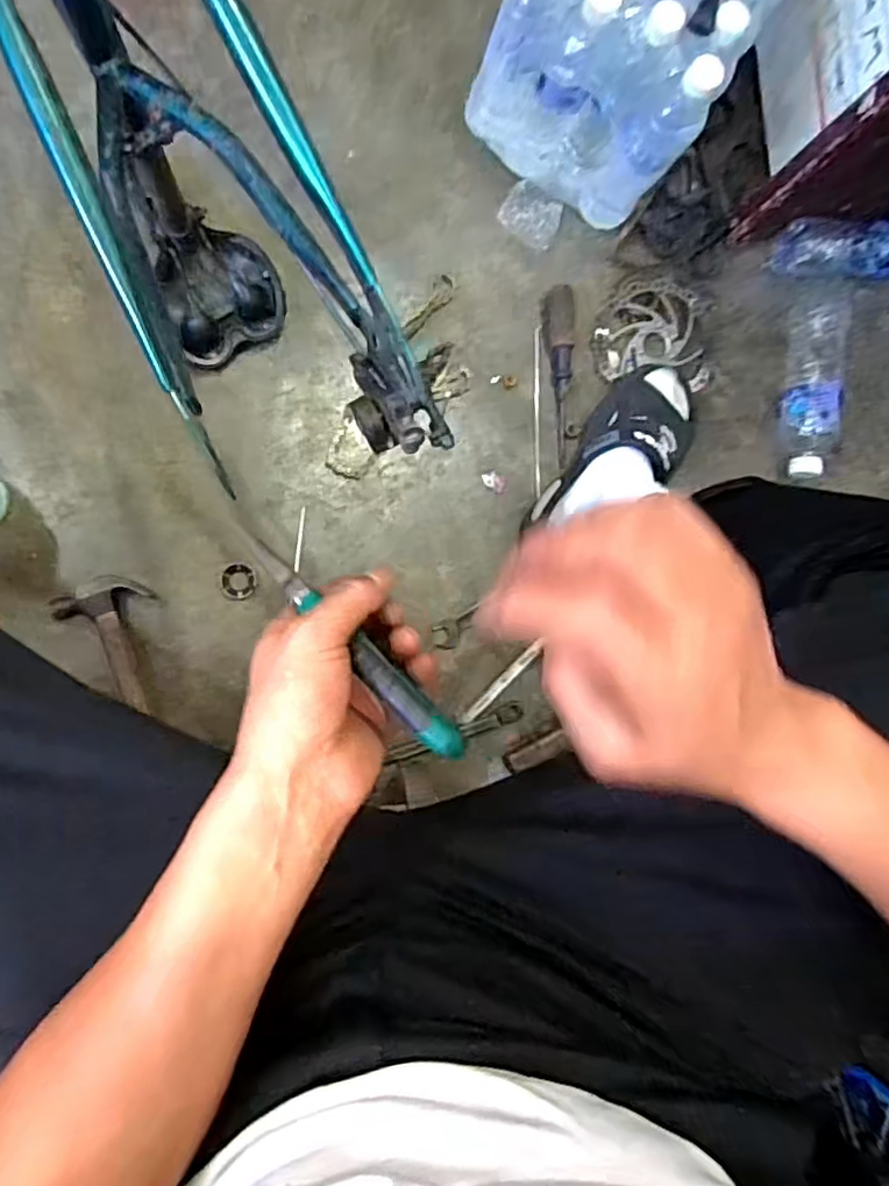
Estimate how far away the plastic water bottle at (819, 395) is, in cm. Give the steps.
Edge pixels: (825, 284), (802, 482)
True size ~ 24.2 cm
Size in pixels = sqrt((825 - 802)**2 + (482 - 284)**2) = 199 px
Focal length ~ 690 px
Distance = focal length * true size / size in pixels = 690 * 24.2 / 199 = 83.9 cm
